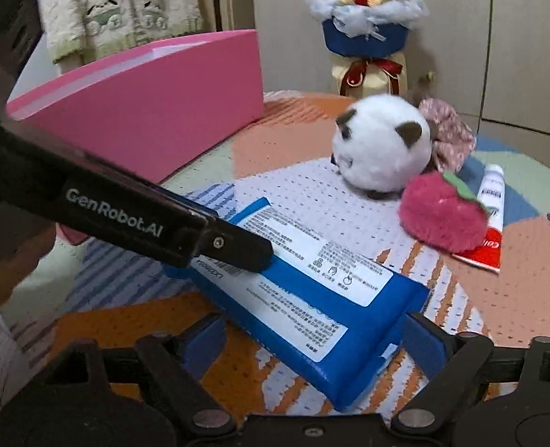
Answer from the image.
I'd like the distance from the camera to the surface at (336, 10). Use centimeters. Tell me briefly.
That's 62.1 cm.
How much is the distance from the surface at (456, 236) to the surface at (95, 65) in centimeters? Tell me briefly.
About 47.2 cm, straight-line.
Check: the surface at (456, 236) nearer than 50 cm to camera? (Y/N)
Y
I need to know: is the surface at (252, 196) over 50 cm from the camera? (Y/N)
N
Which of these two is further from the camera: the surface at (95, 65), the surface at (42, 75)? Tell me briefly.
Probably the surface at (42, 75).
